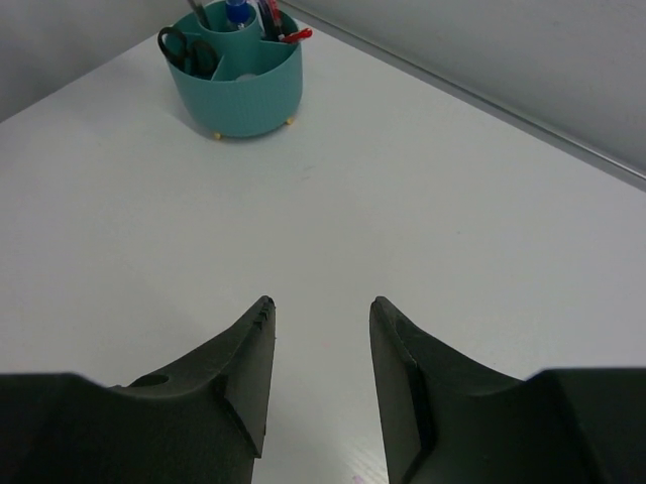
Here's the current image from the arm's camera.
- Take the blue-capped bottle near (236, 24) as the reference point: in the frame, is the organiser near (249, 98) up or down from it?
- down
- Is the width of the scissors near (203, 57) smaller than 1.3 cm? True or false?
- false
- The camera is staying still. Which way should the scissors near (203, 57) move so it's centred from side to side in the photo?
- right
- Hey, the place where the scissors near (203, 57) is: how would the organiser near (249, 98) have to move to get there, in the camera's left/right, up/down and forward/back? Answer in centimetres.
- 5.1 cm left, 4.5 cm up, 0.5 cm forward
